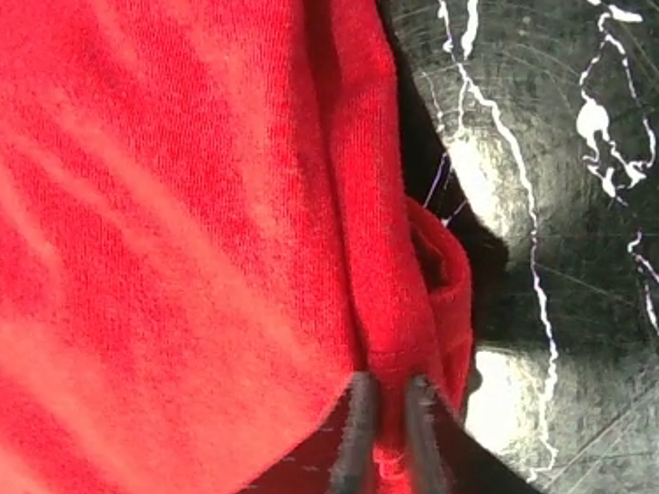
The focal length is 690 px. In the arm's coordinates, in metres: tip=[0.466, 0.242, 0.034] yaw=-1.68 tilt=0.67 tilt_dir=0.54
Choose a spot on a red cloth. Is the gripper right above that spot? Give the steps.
Red cloth: at (127, 234)
Going straight down, the gripper lands at: (389, 392)
Gap right in the picture: about -0.060 m
Gap up in the picture: about 0.032 m
Picture right, in the arm's axes = (cos(yaw), sin(yaw)) = (cos(-1.68), sin(-1.68)) = (-0.109, -0.994)
Picture up, in the arm's axes = (-sin(yaw), cos(yaw)) = (0.994, -0.109)
Move = gap right * picture right + gap up * picture up = -0.060 * (-0.109, -0.994) + 0.032 * (0.994, -0.109) = (0.038, 0.056) m
Goal = tip + move = (0.466, 0.242) + (0.038, 0.056) = (0.504, 0.298) m
Distance to move = sqrt(0.038^2 + 0.056^2) = 0.068 m
Lined up (within 0.02 m)? 0.068 >= 0.02, so no
